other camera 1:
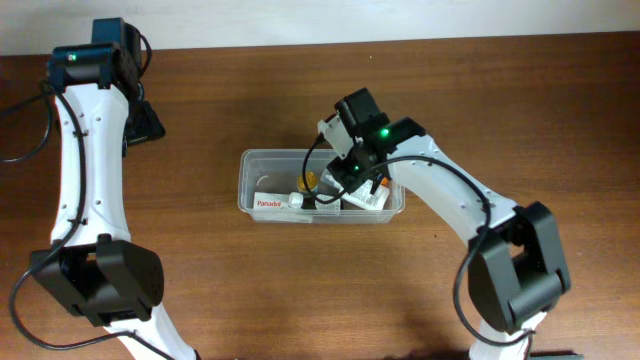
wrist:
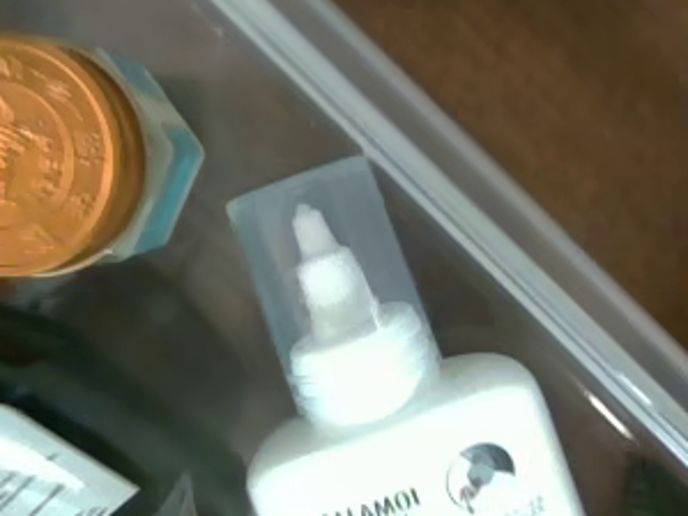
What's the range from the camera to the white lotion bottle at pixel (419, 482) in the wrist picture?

13.9 cm.

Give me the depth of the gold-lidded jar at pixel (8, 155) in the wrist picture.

11.9 cm.

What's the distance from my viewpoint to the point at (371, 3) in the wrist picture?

16.7 cm.

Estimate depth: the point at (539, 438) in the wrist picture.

14.3 cm.

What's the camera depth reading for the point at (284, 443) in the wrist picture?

14.6 cm.

